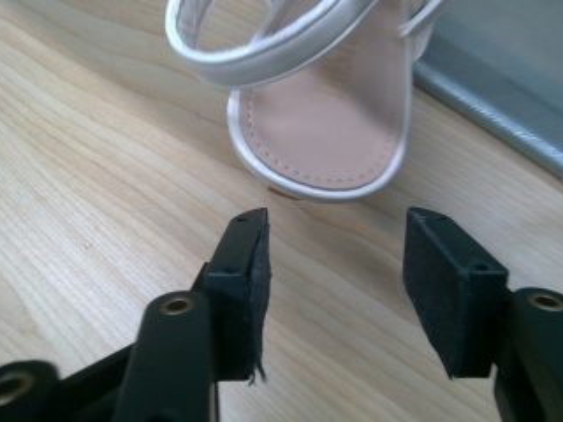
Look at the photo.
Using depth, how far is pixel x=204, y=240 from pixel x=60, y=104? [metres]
0.097 m.
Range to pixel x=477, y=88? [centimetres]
16.7 cm.
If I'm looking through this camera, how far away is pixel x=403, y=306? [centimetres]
15.1 cm.
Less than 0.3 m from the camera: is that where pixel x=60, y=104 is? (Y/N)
Y.
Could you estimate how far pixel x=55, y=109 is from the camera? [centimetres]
18.5 cm.
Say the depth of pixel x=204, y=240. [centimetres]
16.4 cm.
